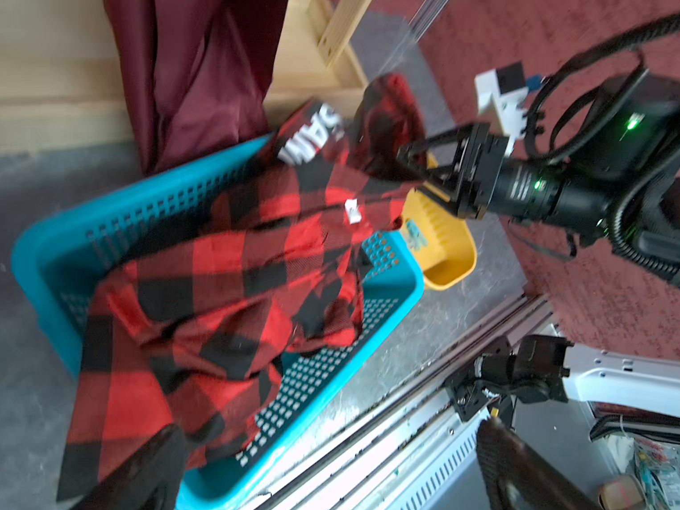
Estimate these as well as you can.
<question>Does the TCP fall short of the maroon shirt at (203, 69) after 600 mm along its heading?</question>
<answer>no</answer>
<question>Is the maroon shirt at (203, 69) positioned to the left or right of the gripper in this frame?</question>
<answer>left</answer>
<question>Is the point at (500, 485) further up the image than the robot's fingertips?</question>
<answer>no</answer>
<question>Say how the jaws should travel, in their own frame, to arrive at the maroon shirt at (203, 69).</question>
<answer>122 mm to the left, then 115 mm up, then 271 mm forward</answer>
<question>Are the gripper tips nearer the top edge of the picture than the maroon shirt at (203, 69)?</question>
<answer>no</answer>
